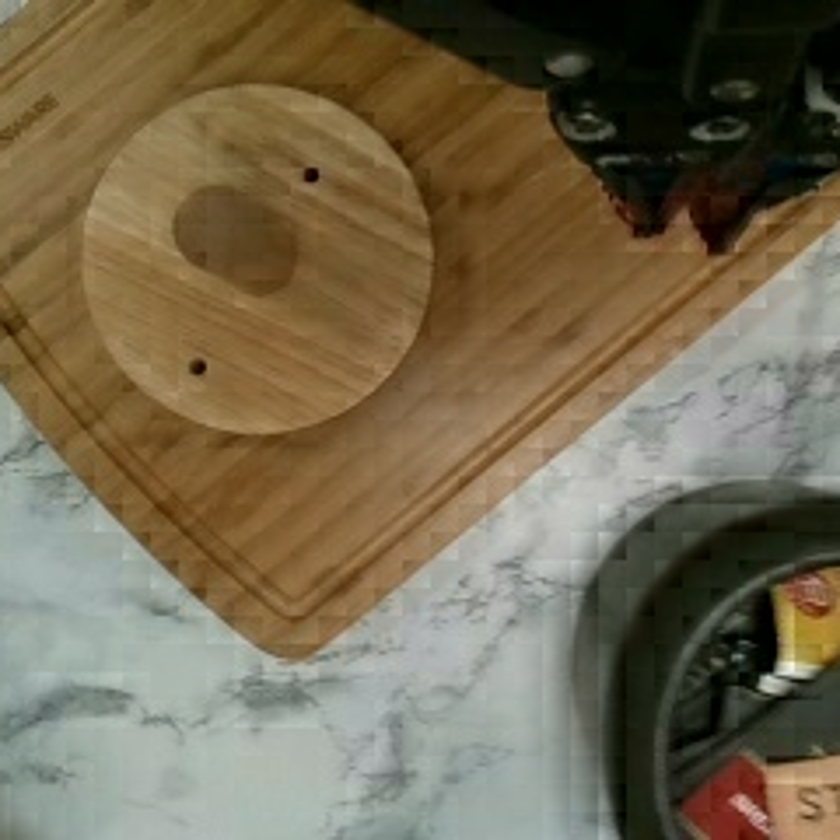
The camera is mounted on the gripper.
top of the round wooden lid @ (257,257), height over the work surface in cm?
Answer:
approximately 4.7 centimetres
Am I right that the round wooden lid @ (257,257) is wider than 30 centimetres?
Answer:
no
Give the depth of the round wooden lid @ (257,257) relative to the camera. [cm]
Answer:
approximately 43.9 centimetres
